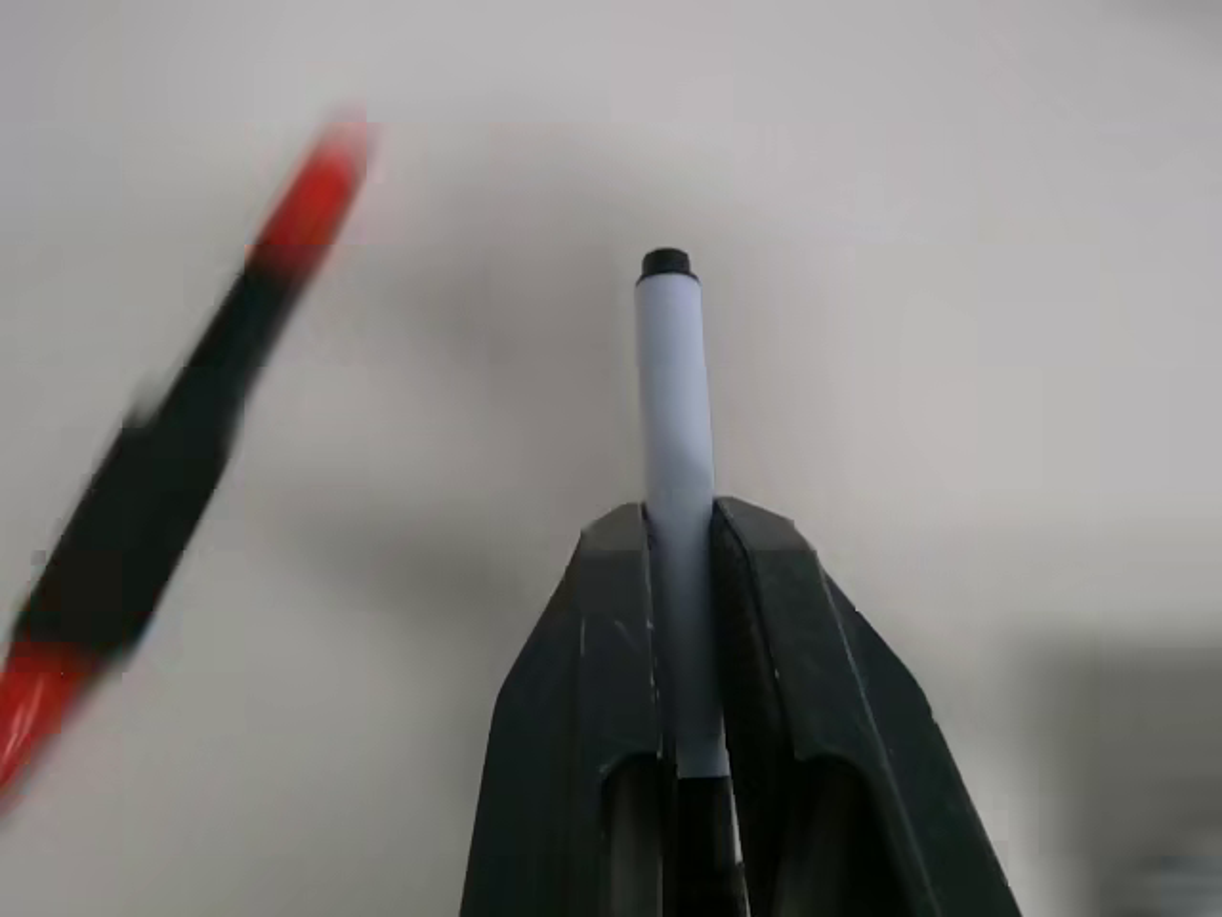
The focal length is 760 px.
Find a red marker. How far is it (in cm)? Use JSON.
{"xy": [90, 606], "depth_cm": 11.2}
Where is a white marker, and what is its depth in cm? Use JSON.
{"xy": [676, 421], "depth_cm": 9.7}
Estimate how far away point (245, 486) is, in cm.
12.6
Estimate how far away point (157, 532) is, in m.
0.12
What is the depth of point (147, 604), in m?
0.12
